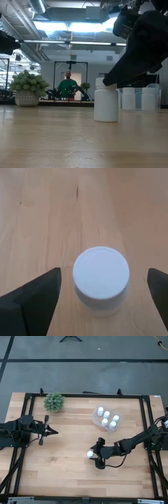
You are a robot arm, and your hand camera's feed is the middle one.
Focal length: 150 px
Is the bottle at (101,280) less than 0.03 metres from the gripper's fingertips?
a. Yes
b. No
a. Yes
